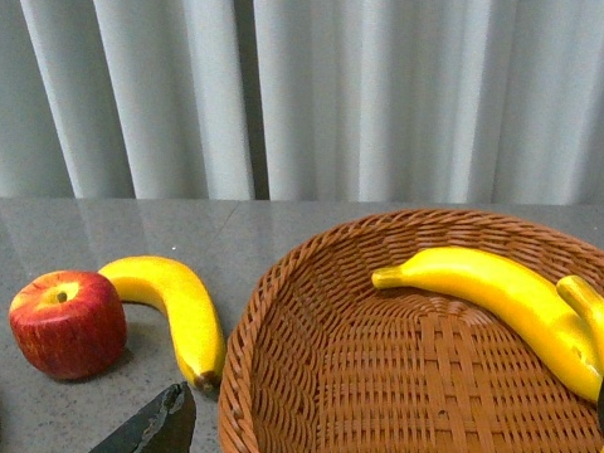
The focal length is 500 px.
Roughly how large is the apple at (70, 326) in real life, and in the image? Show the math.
Real size ≈ 7.6 cm
Endpoints: (49, 273), (90, 375)
Apparent size = sqrt((90 - 49)^2 + (375 - 273)^2) = 110 px
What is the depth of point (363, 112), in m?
0.584
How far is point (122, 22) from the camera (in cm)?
52.2
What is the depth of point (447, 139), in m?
0.615
